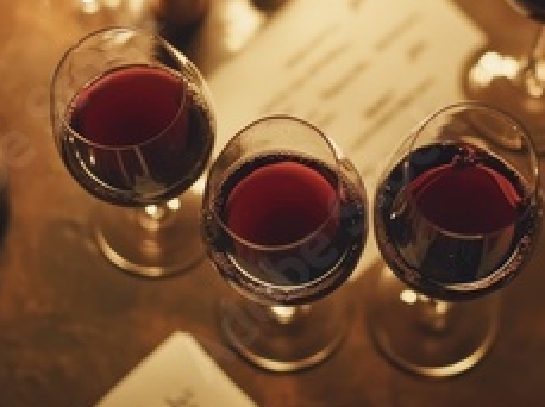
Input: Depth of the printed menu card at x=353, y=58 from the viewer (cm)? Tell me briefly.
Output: Somewhere near 105.2 centimeters.
